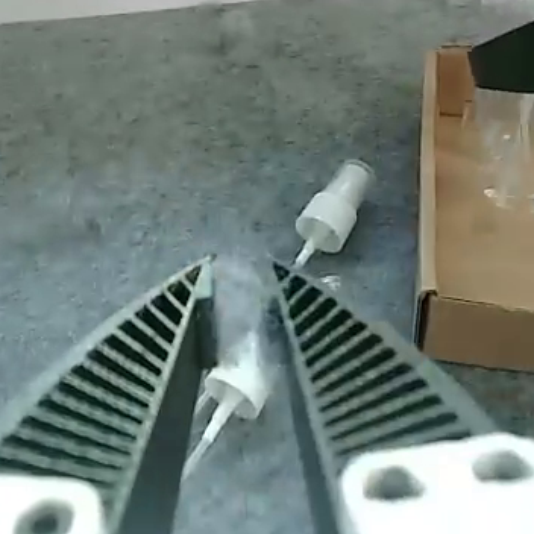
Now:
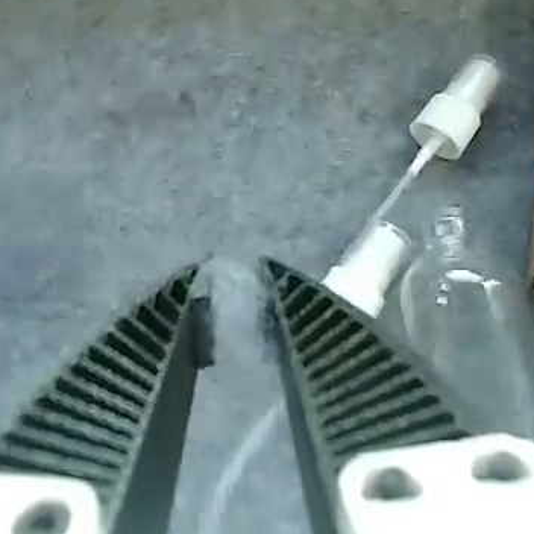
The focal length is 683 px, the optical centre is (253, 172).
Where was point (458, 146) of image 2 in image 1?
[340, 238]
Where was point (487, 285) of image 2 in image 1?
hidden
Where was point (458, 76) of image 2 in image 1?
[335, 178]
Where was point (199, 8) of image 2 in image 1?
[107, 153]
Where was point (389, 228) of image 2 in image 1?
hidden
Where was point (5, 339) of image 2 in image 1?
out of view
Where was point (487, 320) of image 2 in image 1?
hidden
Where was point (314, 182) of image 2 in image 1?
hidden
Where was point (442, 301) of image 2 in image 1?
hidden
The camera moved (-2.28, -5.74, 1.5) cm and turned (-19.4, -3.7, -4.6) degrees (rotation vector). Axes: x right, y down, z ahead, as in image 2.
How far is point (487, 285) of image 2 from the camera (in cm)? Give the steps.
In image 1: hidden, so can't triangulate
Estimated depth ≈ 25.2 cm
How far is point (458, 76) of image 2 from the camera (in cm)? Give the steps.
In image 1: (335, 178)
Lens distortion: small
Without the rotation = (335, 178) rotated by (19.4, 3.7, 4.6) degrees = (395, -54)
Disparity in y = -54 - 76 = -130 px
Pixels from centre = -54 - 172 = -226 px
Depth = (focal length × move down - pixels from centre × move ahead) / disparity = (683 × (-5.74) - (-226) × 1.5) / (-130) = (-3920.42 - (-339)) / (-130) = -3581.42 / (-130) = 27.5 cm
